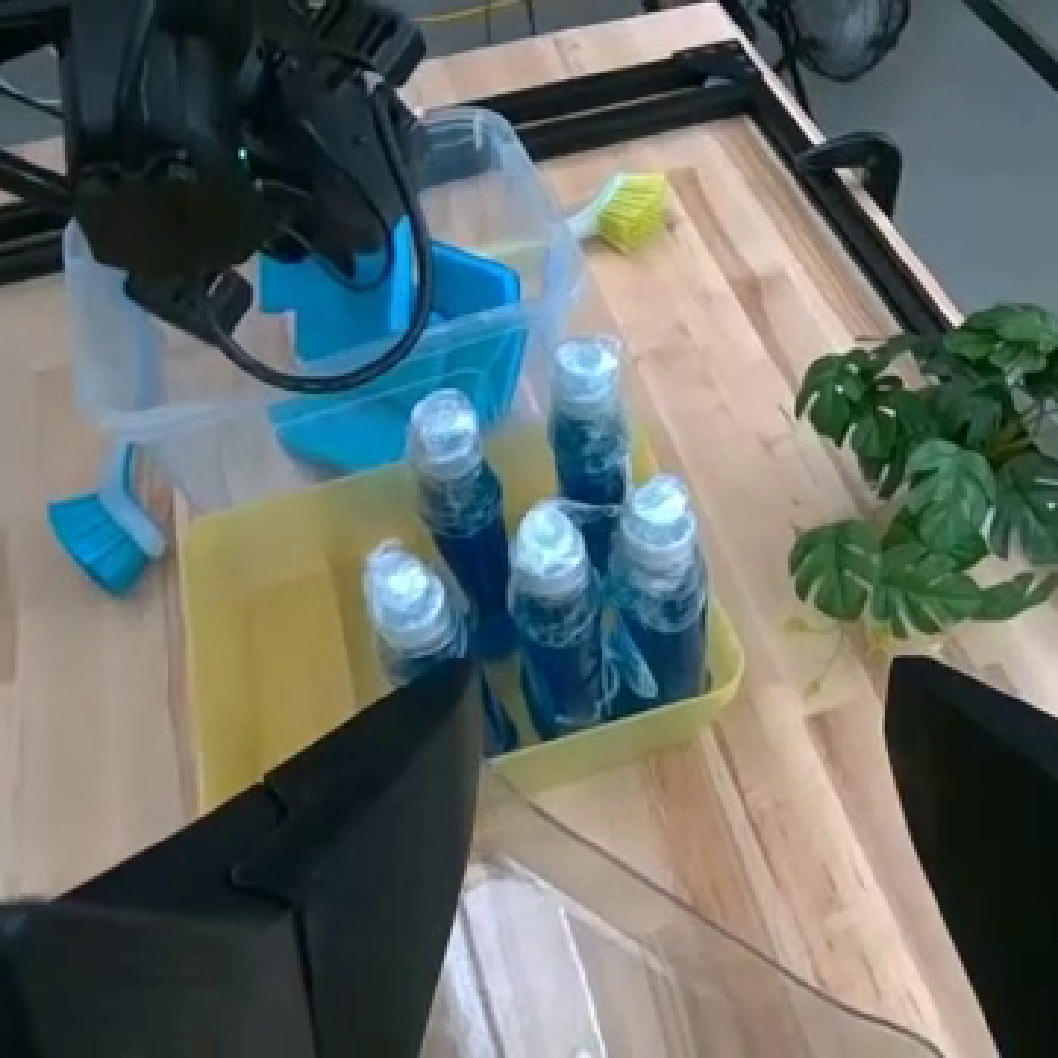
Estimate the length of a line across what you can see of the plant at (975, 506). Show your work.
True size: about 15.0 cm
Edges: (927, 338), (1007, 618)
Size in the image = sqrt((1007 - 927)^2 + (618 - 338)^2) = 291 px
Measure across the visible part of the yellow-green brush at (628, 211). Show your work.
True size: about 6.6 cm
Edges: (603, 237), (663, 177)
Size in the image = sqrt((663 - 603)^2 + (237 - 177)^2) = 85 px
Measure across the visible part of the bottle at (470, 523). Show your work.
True size: about 3.2 cm
Edges: (431, 533), (500, 517)
Size in the image = sqrt((500 - 431)^2 + (533 - 517)^2) = 71 px
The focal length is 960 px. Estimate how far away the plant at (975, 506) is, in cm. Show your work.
Distance = focal length * true size / size in the image = 960 * 15.0 / 291 = 49.5 cm
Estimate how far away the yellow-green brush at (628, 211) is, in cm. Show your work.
Distance = focal length * true size / size in the image = 960 * 6.6 / 85 = 74.5 cm
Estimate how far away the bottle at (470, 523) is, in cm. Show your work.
Distance = focal length * true size / size in the image = 960 * 3.2 / 71 = 43.3 cm
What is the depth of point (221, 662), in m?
0.506
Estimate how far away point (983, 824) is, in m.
0.084
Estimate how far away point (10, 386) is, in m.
0.657
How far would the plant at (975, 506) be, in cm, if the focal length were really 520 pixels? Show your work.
Distance = focal length * true size / size in the image = 520 * 15.0 / 291 = 26.8 cm
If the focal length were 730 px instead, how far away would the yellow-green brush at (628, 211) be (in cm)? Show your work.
Distance = focal length * true size / size in the image = 730 * 6.6 / 85 = 56.7 cm
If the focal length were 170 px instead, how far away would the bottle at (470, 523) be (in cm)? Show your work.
Distance = focal length * true size / size in the image = 170 * 3.2 / 71 = 7.7 cm
